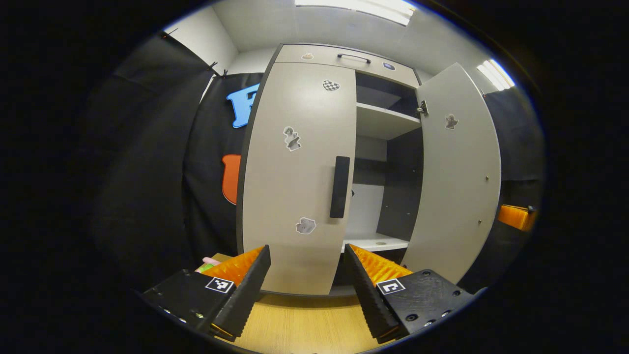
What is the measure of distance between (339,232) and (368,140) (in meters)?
0.463

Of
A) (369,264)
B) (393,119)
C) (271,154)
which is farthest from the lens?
(393,119)

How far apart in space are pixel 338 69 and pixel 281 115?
24.0cm

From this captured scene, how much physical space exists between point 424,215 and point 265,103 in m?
0.535

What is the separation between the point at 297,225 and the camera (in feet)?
1.097

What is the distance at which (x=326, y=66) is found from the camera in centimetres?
33.7

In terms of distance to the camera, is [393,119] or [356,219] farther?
[356,219]

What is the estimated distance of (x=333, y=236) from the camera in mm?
342

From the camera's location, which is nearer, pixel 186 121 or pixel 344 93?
pixel 344 93

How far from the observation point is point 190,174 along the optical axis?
0.631 meters

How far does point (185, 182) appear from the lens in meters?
0.616

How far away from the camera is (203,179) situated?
658 mm

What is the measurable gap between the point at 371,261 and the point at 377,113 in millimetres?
426

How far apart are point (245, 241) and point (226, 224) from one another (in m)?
0.471

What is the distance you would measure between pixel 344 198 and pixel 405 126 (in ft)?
1.173

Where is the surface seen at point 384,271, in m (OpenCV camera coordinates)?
(0.050, 0.073, 0.084)

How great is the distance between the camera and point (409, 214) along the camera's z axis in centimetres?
43.9

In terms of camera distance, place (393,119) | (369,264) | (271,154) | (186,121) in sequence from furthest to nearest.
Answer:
(186,121)
(393,119)
(271,154)
(369,264)

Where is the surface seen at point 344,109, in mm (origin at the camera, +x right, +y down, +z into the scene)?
(74, -189, 337)

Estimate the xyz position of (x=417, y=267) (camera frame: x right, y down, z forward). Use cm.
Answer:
(30.4, 29.1, 31.2)

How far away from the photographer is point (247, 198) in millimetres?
321

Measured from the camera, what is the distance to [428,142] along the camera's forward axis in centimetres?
35.4

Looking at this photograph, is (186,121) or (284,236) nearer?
(284,236)
